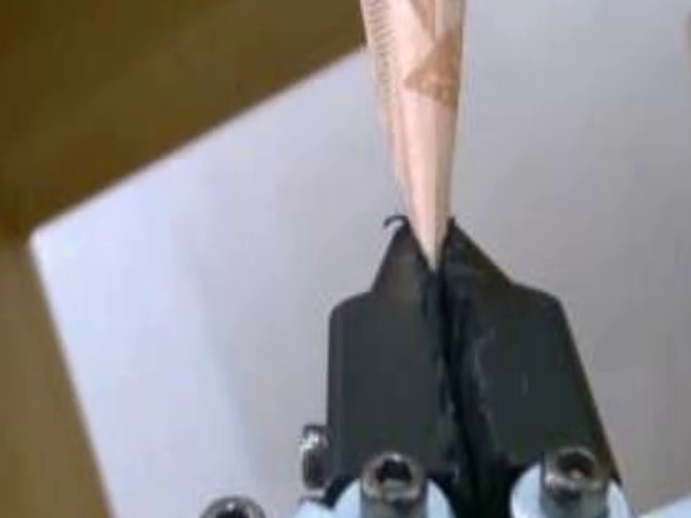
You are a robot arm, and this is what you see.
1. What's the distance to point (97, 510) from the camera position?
approx. 32.0 inches
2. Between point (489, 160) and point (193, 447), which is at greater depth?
point (193, 447)
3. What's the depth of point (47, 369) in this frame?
approx. 31.6 inches
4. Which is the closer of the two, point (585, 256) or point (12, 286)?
point (12, 286)
